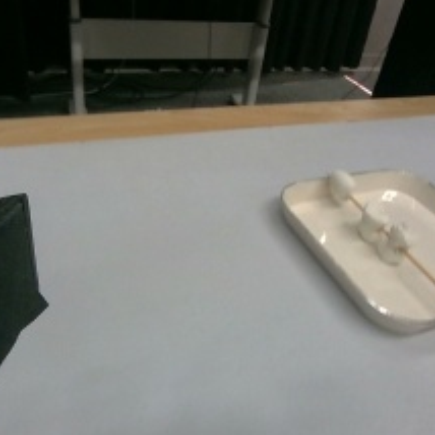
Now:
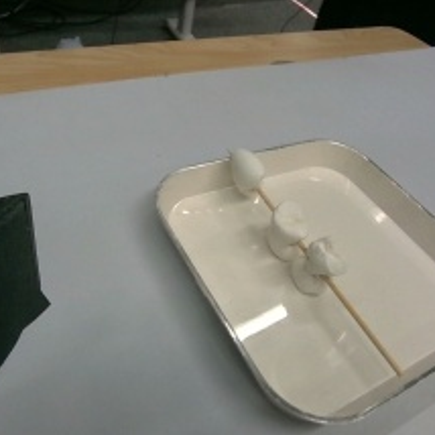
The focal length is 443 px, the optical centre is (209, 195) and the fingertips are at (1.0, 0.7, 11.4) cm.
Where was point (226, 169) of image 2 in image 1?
[325, 185]
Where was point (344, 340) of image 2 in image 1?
[419, 292]
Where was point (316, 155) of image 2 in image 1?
[388, 180]
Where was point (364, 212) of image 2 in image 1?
[428, 219]
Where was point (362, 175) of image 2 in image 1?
[424, 195]
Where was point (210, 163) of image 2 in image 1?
[314, 180]
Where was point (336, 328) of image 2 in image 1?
[412, 284]
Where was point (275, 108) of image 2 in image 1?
[354, 150]
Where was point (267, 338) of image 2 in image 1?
[365, 286]
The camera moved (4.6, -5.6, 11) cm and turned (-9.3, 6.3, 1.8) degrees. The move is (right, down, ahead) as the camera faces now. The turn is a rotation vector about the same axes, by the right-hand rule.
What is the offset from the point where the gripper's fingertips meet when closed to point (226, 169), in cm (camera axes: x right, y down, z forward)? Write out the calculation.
In image 1: (325, 185)
Lens distortion: small
Corrected for the turn = (325, 185) rotated by (9.3, -6.3, -1.8) degrees = (274, 110)
Parallax in y = 110 - 169 = -59 px
Pixels from centre = 110 - 195 = -85 px
Depth = (focal length * move down - pixels from centre * move ahead) / parallax = (443 * (-5.6) - (-85) * 11) / (-59) = (-2480.8 - (-935)) / (-59) = -1545.8 / (-59) = 26.2 cm
Right of the camera = (x - centre x) * depth / focal length = (226 - 209) * 26.2 / 443 = 1.0 cm
Down from the camera = (y - centre y) * depth / focal length = (169 - 195) * 26.2 / 443 = -1.5 cm
Offset = (right, down, depth) - fingertips = (1.0, -1.5, 26.2) - (1.0, 0.7, 11.4) = (0.0, -2.2, 14.8) cm
Is that point where the fingertips would close? no
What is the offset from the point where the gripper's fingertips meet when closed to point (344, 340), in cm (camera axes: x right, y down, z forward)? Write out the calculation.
In image 1: (419, 292)
Lens distortion: small
Corrected for the turn = (419, 292) rotated by (9.3, -6.3, -1.8) degrees = (360, 211)
Parallax in y = 211 - 340 = -129 px
Pixels from centre = 211 - 195 = 16 px
Depth = (focal length * move down - pixels from centre * move ahead) / parallax = (443 * (-5.6) - 16 * 11) / (-129) = (-2480.8 - 176) / (-129) = -2656.8 / (-129) = 20.6 cm
Right of the camera = (x - centre x) * depth / focal length = (344 - 209) * 20.6 / 443 = 6.3 cm
Down from the camera = (y - centre y) * depth / focal length = (340 - 195) * 20.6 / 443 = 6.7 cm
Offset = (right, down, depth) - fingertips = (6.3, 6.7, 20.6) - (1.0, 0.7, 11.4) = (5.3, 6.0, 9.2) cm
Is that point where the fingertips would close? no
